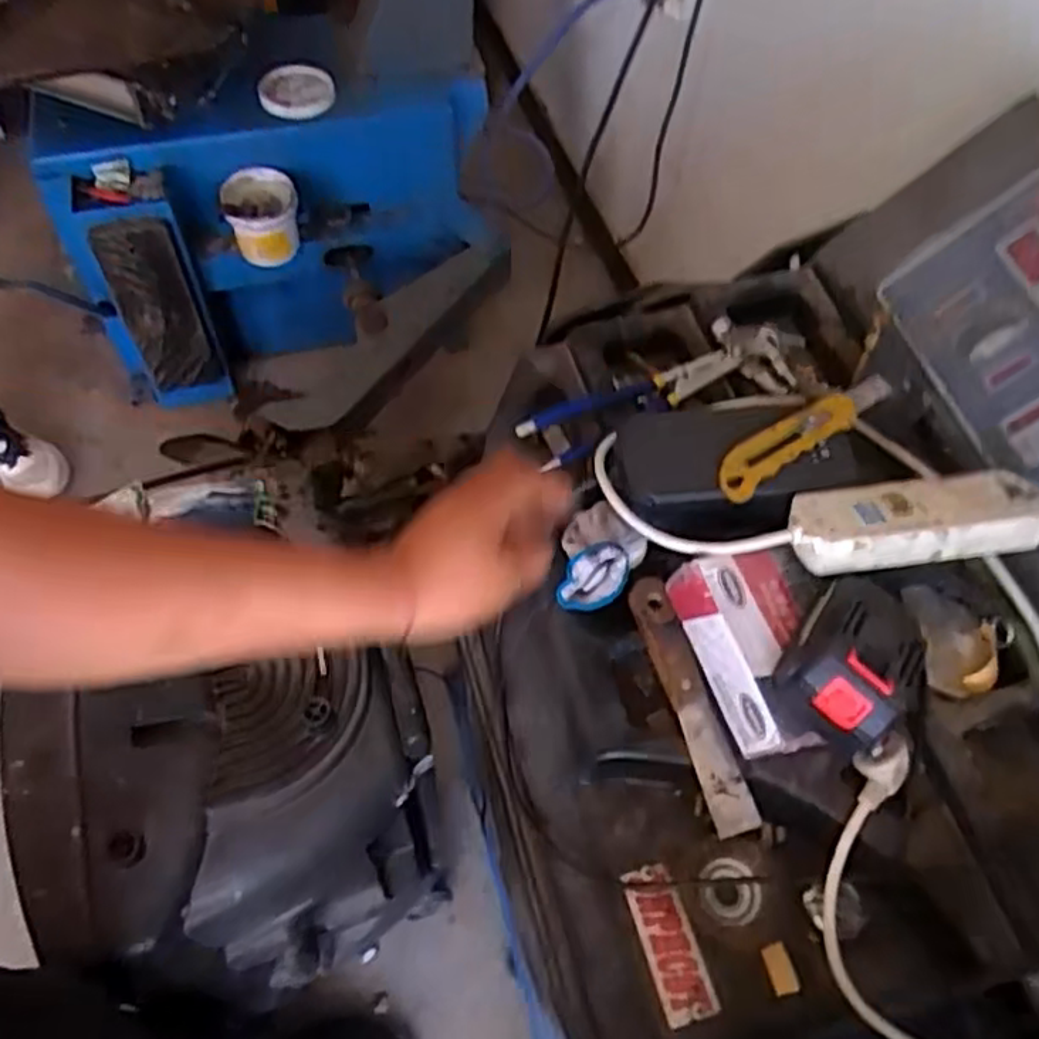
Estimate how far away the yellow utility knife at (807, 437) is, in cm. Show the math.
Opposite edges: (719, 488), (880, 376)
Physical size parallel to the image plane ~ 14.7 cm
Apparent size = sqrt((880 - 719)**2 + (488 - 376)**2) = 196 px
Focal length ~ 870 px
Depth = focal length * physical size / apparent size = 870 * 14.7 / 196 = 65.2 cm
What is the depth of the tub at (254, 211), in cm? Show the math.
Opposite edges: (260, 166), (260, 267)
Physical size parallel to the image plane ~ 17.7 cm
Apparent size = 267 - 166 = 101 px
Depth = focal length * physical size / apparent size = 870 * 17.7 / 101 = 152.5 cm
